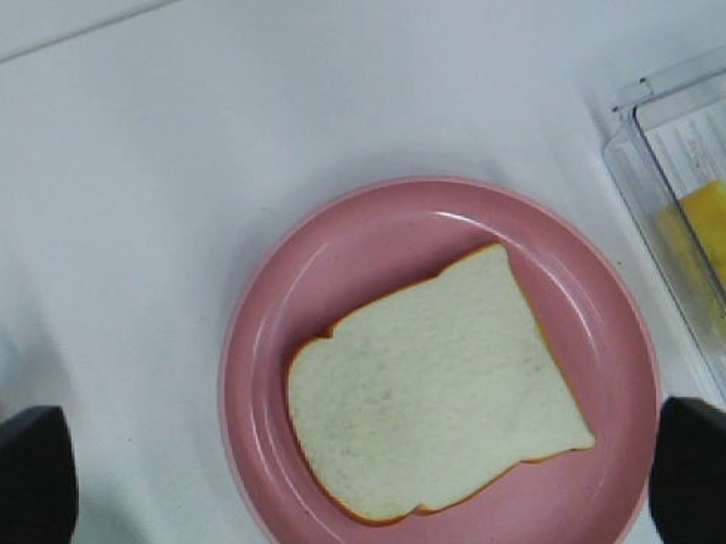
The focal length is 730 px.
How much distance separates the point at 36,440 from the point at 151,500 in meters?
0.27

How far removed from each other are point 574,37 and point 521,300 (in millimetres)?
159

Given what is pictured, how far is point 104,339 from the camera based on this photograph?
0.37 meters

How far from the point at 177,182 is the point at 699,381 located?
0.29 meters

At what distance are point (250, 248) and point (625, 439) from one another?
0.21 metres

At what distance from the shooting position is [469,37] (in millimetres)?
405

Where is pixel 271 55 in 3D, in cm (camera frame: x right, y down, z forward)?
(-4.9, -11.6, 39.4)

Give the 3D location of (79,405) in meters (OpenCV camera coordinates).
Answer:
(-0.138, 0.065, 0.360)

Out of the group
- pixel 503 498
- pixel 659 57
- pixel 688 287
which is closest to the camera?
pixel 503 498

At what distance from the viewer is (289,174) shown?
0.39 metres

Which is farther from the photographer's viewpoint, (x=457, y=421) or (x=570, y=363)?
(x=570, y=363)

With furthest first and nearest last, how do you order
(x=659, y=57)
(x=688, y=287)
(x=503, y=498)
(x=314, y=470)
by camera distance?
1. (x=659, y=57)
2. (x=688, y=287)
3. (x=503, y=498)
4. (x=314, y=470)

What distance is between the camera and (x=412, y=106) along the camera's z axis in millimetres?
397

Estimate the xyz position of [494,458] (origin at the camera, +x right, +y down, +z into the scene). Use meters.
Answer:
(0.061, 0.087, 0.345)

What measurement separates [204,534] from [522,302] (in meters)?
0.19

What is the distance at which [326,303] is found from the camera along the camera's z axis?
37.1 cm

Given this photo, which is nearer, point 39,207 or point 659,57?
point 39,207

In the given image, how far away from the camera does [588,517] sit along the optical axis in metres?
0.36

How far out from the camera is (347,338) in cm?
34.9

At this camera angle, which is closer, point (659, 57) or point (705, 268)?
point (705, 268)

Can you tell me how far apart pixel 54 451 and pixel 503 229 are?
0.29 meters

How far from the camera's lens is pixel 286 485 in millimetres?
349

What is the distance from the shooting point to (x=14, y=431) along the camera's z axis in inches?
4.12
